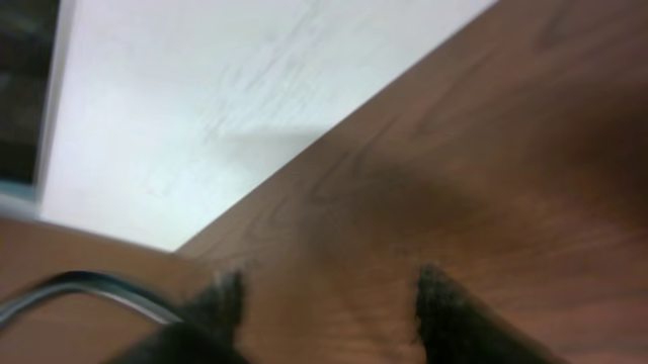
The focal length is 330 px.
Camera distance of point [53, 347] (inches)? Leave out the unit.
30.6
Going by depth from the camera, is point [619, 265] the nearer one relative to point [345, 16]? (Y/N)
Y.
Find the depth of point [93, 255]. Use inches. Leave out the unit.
35.5
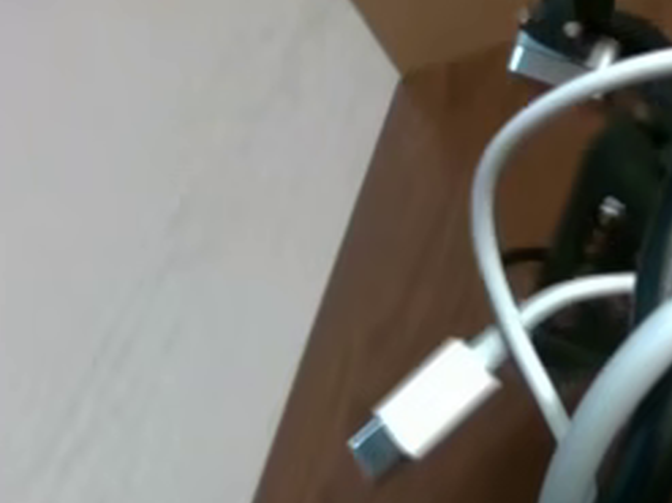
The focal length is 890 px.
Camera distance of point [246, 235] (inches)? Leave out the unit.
28.5
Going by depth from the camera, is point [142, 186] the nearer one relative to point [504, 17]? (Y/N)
Y.
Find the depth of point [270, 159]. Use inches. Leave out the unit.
30.5
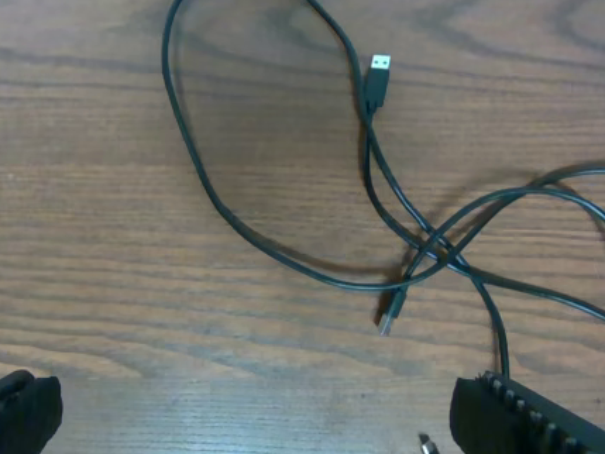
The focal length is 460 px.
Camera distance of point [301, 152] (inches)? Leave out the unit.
12.7
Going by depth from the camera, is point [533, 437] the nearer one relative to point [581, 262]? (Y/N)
Y.
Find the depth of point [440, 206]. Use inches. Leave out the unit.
12.7
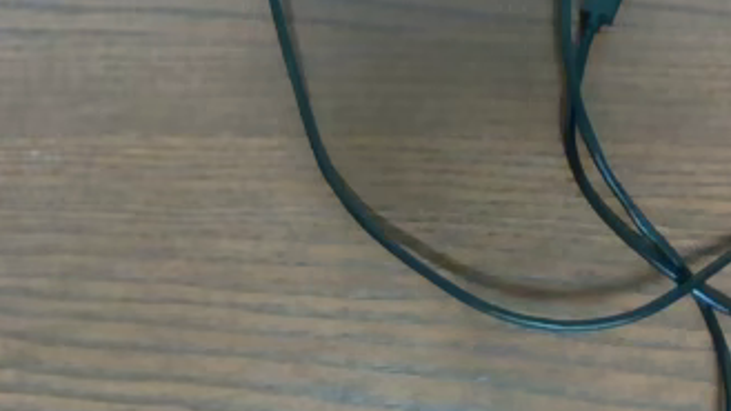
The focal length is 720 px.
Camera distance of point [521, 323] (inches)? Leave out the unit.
11.6
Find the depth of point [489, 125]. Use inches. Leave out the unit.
12.5
